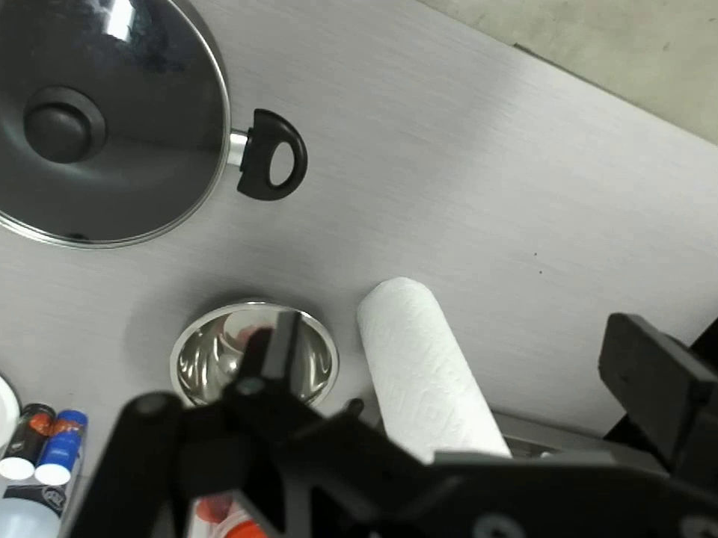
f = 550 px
What is the true 3D distance from the black lid knob at <59, 134> to the surface at <580, 486>?
[1] 234.8 cm [2] 46.2 cm [3] 136.5 cm [4] 79.4 cm

2

What is the true 3D distance from the surface at <425, 443> to the surface at <704, 77>?
[1] 198.6 cm [2] 347.8 cm [3] 113.4 cm

3

What is the true 3D distance from the surface at <577, 498> to the surface at <167, 388>?
[1] 129.0 cm [2] 34.2 cm [3] 250.4 cm [4] 66.4 cm

4

What is the true 3D distance from the surface at <332, 170> to the surface at <295, 404>?
[1] 30.6 cm [2] 66.1 cm [3] 45.0 cm

3

Who's closer to the camera, the surface at <704, 77> or the surface at <295, 404>?
[1] the surface at <704, 77> [2] the surface at <295, 404>

2

